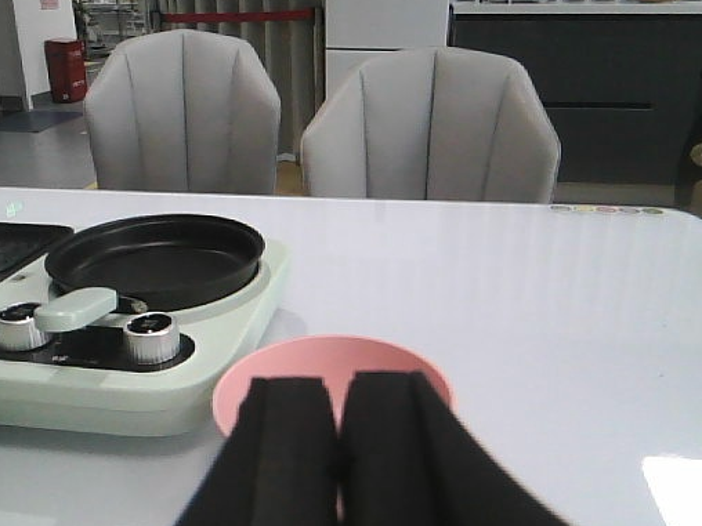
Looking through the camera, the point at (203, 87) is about 1759 mm away.
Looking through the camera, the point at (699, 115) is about 2044 mm away.
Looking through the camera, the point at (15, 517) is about 370 mm away.
